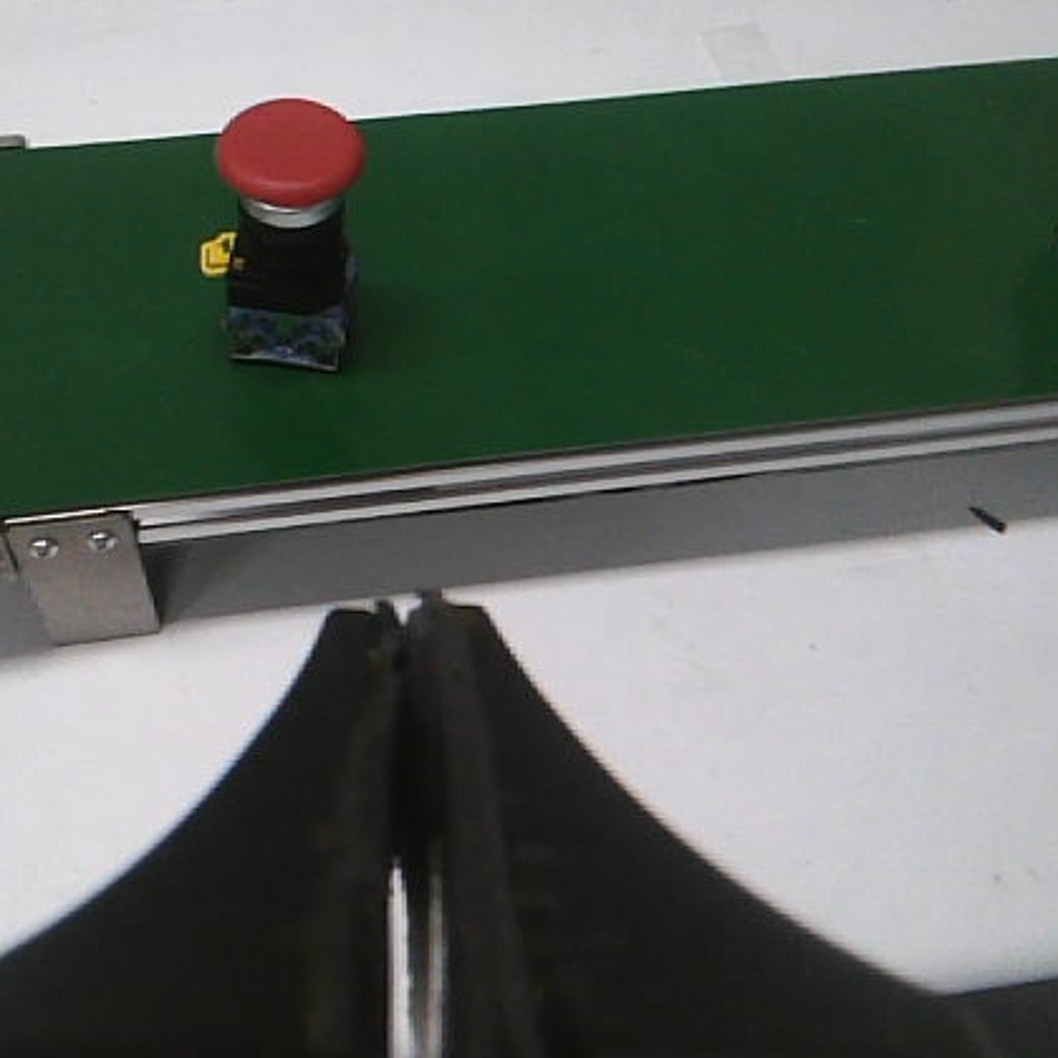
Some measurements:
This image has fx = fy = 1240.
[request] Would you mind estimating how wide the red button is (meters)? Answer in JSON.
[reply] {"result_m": 0.038}
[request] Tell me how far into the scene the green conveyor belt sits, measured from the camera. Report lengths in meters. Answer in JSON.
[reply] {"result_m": 0.396}
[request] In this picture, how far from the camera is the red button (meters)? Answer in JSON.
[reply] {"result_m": 0.324}
